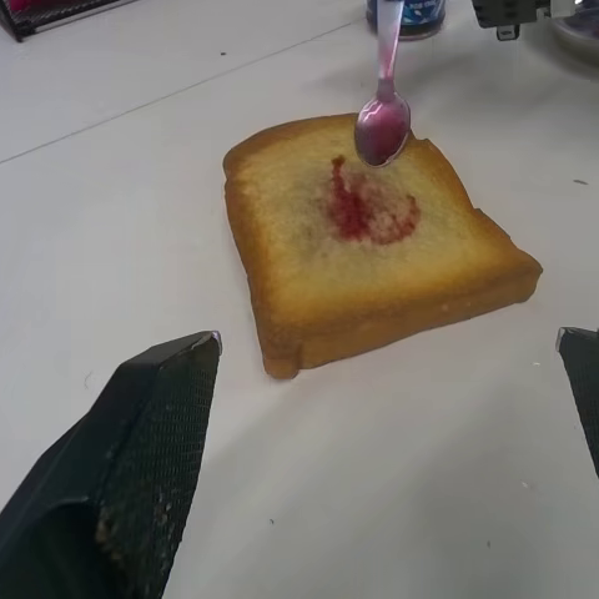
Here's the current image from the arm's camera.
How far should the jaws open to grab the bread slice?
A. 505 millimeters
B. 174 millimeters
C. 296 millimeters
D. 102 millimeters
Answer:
D
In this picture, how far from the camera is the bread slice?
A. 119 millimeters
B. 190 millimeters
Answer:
B
